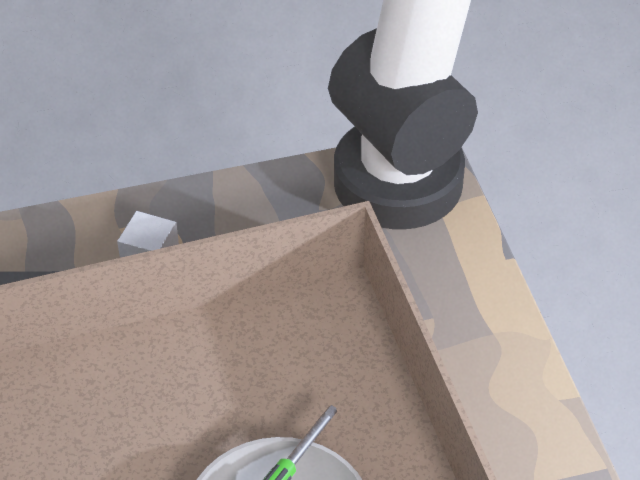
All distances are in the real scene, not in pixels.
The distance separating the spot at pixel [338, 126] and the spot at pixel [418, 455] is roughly 54.1 in.
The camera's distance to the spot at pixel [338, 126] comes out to 94.6 in.
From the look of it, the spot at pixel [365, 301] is 46.1 in from the camera.
